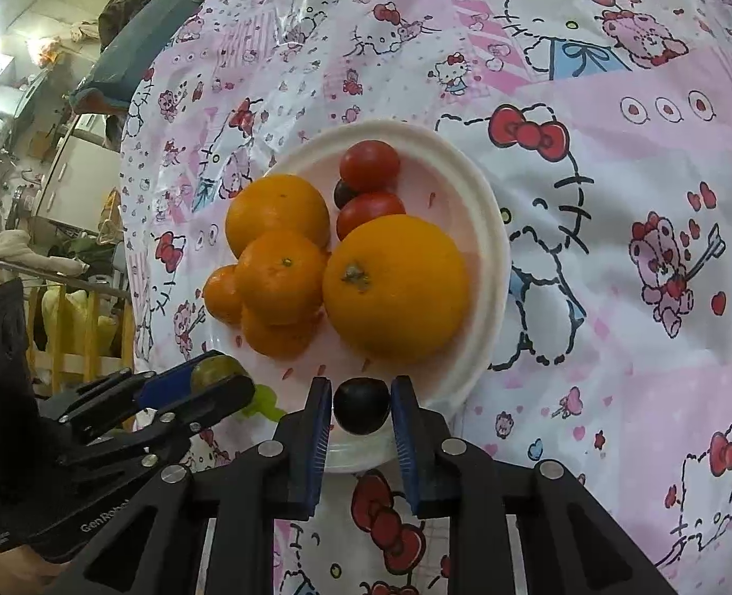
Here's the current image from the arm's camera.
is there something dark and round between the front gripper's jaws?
Yes, a dark round fruit.
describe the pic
Black grippers reach over a pale plate of orange citrus and small red and dark fruits on a cartoon-print tablecloth.
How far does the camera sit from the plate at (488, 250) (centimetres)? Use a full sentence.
The picture puts the plate at (488, 250) at a depth of 12.6 centimetres.
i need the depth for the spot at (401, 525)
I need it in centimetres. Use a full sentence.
The camera sees the spot at (401, 525) at a depth of 13.4 centimetres.
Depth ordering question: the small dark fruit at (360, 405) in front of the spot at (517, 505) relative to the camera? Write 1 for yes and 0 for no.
0
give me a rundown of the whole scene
A pale round plate holding orange citrus, two small red fruits and some dark ones sits on a pink and white cartoon cat tablecloth. One black gripper at the bottom has a dark round fruit between its jaws, and another at the left has a small greenish fruit. Past the table edge on the left is a cluttered room with yellow rails and a pale cabinet.
